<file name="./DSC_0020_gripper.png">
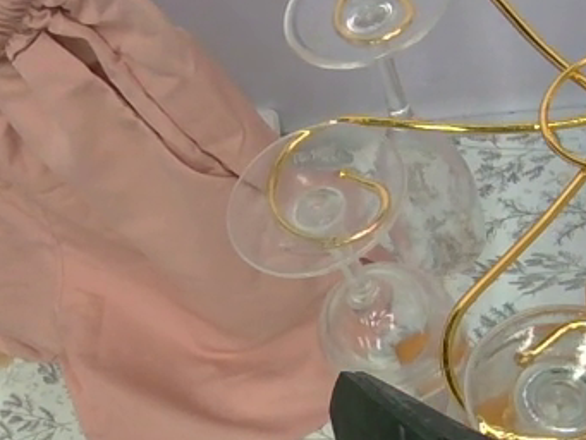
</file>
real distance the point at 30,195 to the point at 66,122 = 13.3cm
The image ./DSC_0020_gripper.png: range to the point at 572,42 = 66.4cm
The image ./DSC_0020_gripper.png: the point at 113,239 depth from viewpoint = 53.9cm
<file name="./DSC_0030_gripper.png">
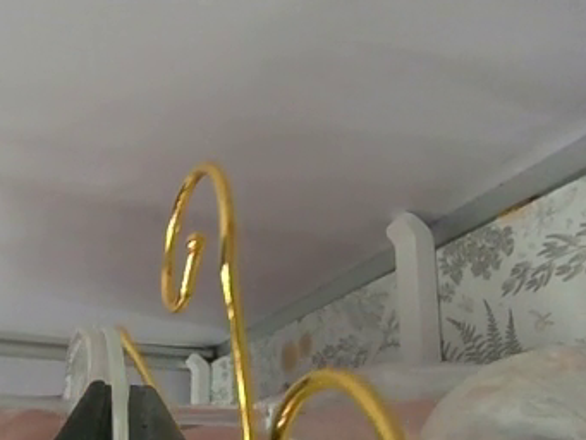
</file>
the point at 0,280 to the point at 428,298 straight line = 43.2cm
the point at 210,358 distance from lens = 106.7cm
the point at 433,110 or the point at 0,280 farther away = the point at 0,280
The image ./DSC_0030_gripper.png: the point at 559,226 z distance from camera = 55.7cm
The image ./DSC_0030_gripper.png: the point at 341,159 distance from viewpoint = 57.4cm
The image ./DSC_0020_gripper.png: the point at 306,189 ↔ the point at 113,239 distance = 27.8cm
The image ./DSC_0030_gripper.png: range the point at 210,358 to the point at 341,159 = 57.0cm
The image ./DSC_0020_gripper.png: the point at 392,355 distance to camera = 40.1cm
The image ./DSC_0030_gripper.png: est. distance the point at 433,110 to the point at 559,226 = 12.1cm
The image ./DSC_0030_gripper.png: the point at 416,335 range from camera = 63.6cm
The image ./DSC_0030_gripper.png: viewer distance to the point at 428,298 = 64.5cm
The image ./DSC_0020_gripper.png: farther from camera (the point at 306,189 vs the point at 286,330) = the point at 286,330
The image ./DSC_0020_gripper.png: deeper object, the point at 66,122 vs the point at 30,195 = the point at 30,195
